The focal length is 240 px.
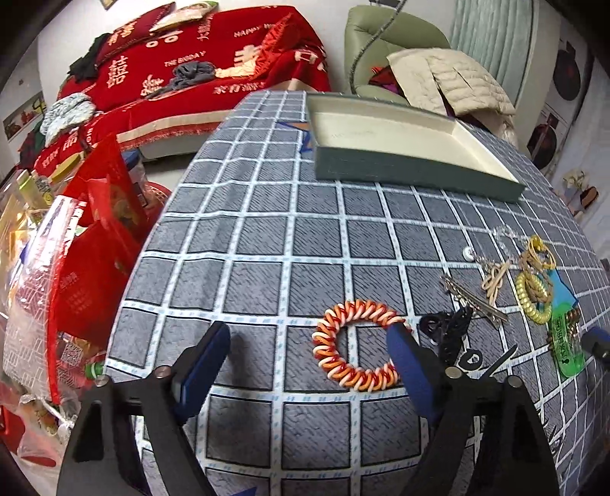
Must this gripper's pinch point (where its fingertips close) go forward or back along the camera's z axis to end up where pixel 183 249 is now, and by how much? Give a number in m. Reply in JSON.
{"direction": "forward", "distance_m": 0.026}

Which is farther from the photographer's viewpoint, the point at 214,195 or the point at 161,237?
the point at 214,195

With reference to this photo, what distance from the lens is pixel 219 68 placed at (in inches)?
39.23

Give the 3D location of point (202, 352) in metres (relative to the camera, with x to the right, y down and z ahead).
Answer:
(-0.042, 0.037, 0.083)

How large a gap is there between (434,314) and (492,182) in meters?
0.204

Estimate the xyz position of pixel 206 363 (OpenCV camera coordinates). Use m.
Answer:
(-0.041, 0.041, 0.082)

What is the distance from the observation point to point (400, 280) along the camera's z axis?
5.87 inches

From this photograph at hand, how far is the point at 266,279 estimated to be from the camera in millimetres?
146

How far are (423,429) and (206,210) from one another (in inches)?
8.59

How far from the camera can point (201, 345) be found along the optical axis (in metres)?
0.087

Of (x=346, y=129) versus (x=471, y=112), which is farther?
(x=471, y=112)

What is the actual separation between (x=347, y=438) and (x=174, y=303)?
127mm

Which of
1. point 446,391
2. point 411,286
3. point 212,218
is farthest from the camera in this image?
point 212,218

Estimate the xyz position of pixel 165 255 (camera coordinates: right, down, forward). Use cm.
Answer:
(-10.6, -0.4, 15.2)

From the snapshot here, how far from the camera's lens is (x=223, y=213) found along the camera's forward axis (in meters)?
0.178

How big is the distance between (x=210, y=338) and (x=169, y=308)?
57 mm

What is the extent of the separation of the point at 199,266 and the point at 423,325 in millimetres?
148

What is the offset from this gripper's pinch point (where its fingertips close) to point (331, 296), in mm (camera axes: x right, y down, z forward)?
(15, -13, 10)

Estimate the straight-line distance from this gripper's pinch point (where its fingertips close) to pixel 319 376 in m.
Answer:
0.032

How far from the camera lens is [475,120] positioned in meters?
0.574

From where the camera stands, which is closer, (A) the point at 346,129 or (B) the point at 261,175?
(B) the point at 261,175

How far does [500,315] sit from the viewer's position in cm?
12.7

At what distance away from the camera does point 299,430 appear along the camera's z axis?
0.308 feet

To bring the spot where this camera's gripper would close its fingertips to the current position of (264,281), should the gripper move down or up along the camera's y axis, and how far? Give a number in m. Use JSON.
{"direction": "up", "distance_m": 0.022}

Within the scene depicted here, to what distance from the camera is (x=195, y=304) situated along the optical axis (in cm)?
13.1

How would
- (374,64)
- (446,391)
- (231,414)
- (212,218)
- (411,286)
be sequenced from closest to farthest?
(446,391)
(231,414)
(411,286)
(212,218)
(374,64)

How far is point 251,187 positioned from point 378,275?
13.1cm
